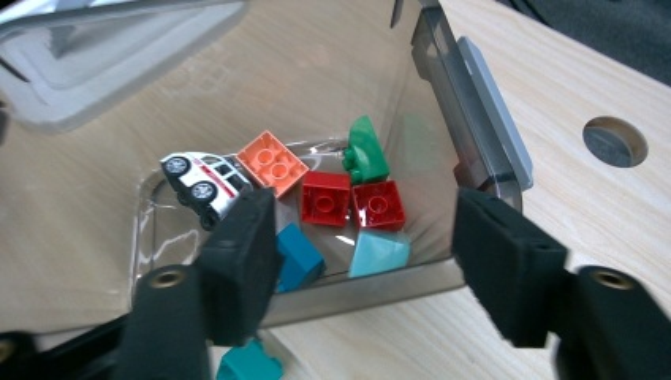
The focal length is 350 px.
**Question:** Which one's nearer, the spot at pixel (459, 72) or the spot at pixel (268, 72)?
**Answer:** spot at pixel (459, 72)

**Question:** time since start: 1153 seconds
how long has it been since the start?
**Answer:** it's been 1153 seconds since the start.

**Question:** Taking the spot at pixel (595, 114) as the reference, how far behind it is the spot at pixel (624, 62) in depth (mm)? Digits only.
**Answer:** 828

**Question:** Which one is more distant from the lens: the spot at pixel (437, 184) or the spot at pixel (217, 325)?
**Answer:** spot at pixel (437, 184)

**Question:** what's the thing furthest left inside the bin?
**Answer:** a toy car

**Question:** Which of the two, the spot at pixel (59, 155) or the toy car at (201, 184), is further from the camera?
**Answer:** spot at pixel (59, 155)

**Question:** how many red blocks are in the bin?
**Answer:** two

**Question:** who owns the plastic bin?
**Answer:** can't tell from the photo

